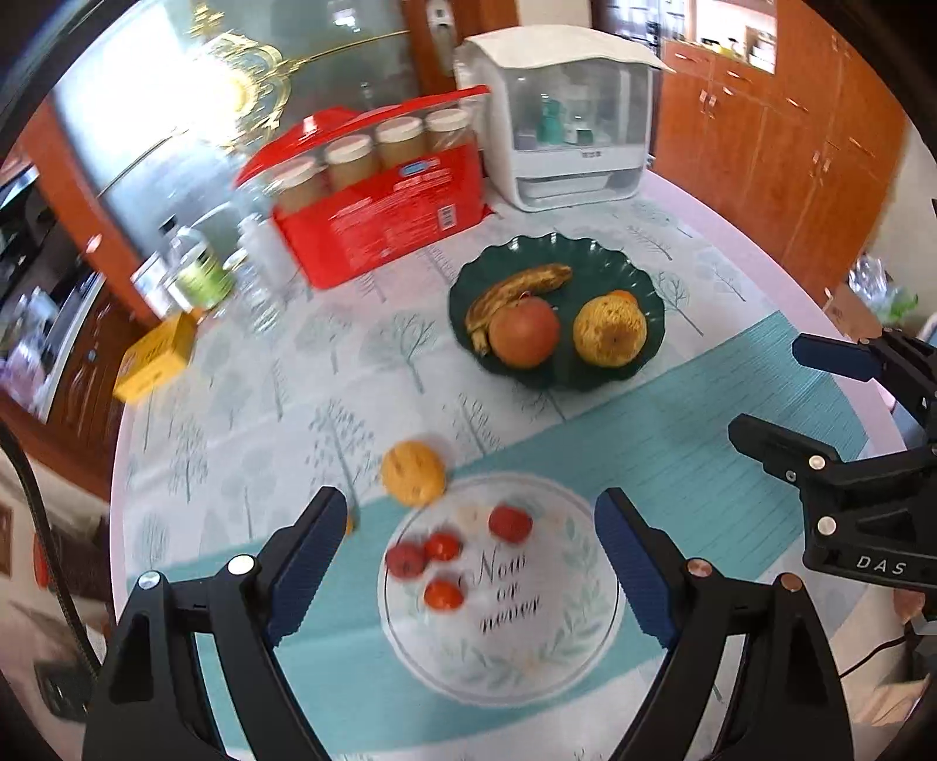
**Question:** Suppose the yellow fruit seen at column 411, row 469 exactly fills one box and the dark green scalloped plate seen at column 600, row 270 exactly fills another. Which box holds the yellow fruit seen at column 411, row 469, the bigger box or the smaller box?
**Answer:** the smaller box

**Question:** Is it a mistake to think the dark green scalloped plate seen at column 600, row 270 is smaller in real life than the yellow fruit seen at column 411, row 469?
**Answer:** yes

